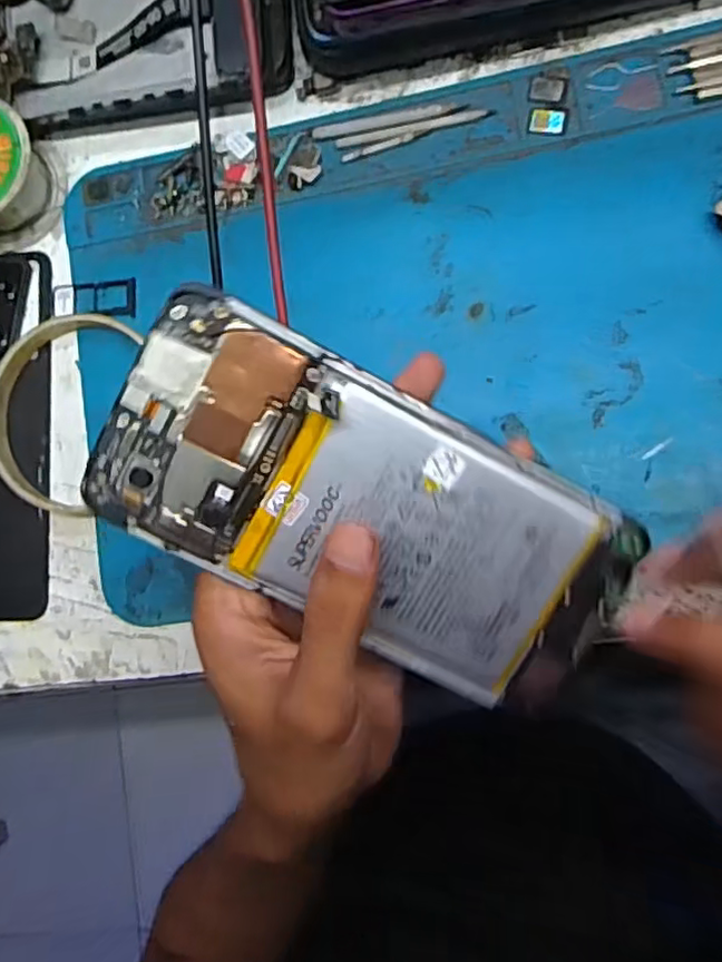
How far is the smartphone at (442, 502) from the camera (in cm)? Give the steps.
Edges: (125, 377), (606, 630)
Physical size parallel to the image plane ≈ 15.8 cm
Size in the image = sqrt((606 - 125)^2 + (630 - 377)^2) = 543 px
Focal length ≈ 680 px
Distance = focal length * physical size / size in the image = 680 * 15.8 / 543 = 19.8 cm
